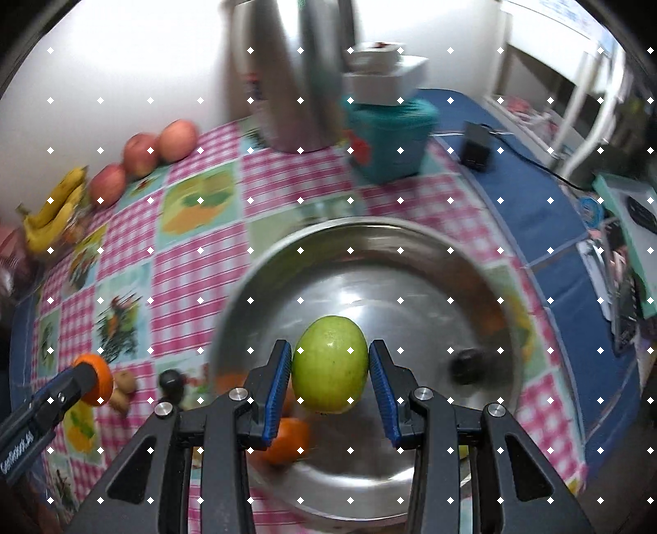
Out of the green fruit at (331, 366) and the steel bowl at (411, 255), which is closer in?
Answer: The green fruit
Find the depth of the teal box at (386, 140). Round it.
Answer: 20 cm
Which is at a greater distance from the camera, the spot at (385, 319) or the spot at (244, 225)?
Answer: The spot at (244, 225)
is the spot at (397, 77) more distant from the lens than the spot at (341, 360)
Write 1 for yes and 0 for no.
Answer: 1
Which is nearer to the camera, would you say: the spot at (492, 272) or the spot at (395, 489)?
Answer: The spot at (395, 489)
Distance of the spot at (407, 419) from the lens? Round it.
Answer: 7 cm
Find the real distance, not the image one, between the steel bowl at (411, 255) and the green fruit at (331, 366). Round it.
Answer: 13 cm
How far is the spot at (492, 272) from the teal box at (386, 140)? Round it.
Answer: 16 cm
